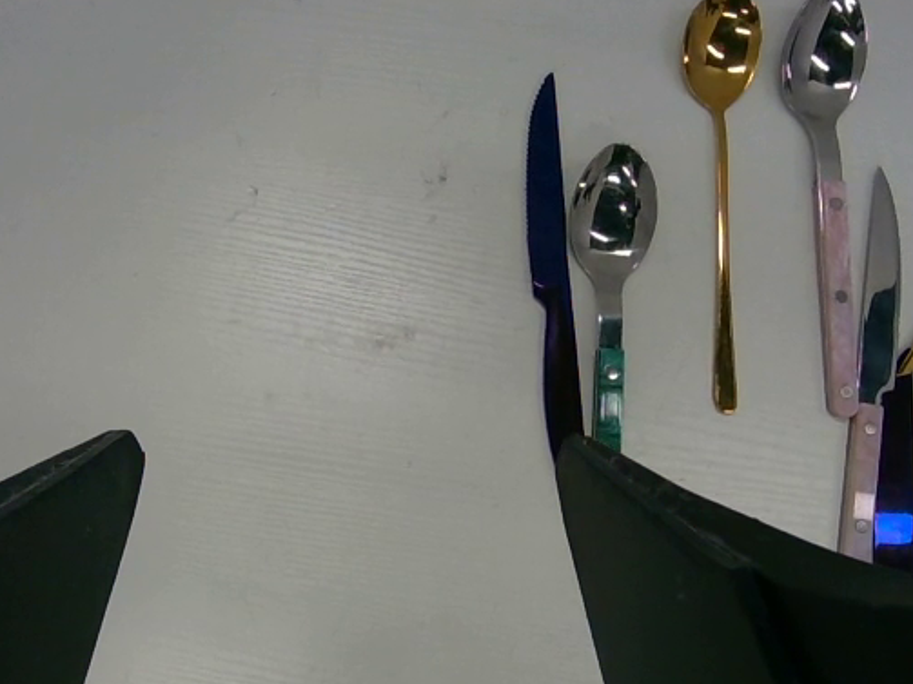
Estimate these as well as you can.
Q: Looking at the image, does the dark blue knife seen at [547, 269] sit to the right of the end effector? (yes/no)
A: yes
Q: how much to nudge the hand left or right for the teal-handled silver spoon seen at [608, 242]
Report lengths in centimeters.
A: About 11.5 centimeters to the right, I think.
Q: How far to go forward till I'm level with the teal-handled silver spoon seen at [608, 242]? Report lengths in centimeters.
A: 17.6 centimeters more.
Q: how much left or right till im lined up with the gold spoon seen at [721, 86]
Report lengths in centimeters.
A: Roughly 17.6 centimeters to the right for the gold spoon seen at [721, 86].
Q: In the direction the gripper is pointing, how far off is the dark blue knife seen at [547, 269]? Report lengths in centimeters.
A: The dark blue knife seen at [547, 269]: 17.7 centimeters.
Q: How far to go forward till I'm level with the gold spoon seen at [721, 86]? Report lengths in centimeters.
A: Something like 24.8 centimeters.
